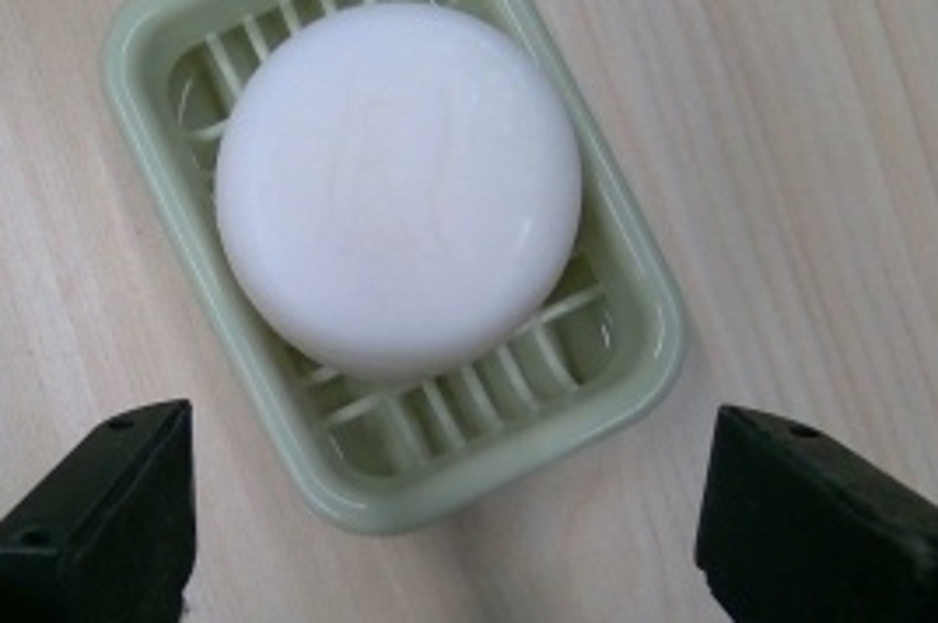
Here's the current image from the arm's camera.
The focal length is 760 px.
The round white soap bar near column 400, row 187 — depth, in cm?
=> approx. 12.7 cm
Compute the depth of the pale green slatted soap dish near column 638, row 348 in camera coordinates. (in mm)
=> approx. 150 mm
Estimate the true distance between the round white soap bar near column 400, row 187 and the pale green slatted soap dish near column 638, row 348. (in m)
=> approx. 0.059 m
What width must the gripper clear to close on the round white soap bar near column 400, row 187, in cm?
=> approx. 6.3 cm
